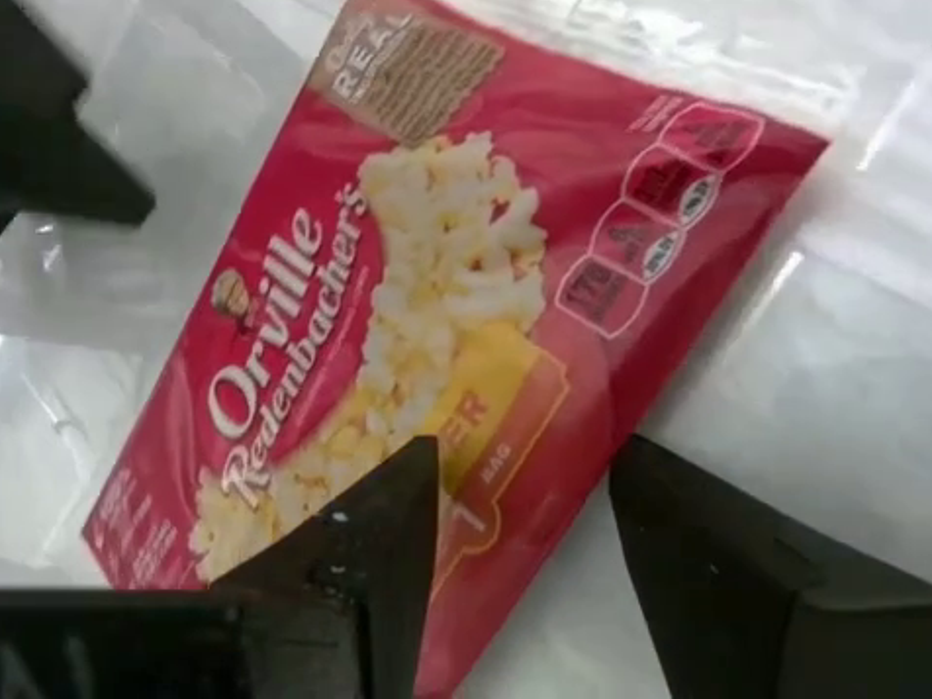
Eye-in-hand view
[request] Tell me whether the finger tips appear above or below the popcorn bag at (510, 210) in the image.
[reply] below
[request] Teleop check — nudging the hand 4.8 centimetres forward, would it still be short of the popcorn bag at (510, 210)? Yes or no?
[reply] no
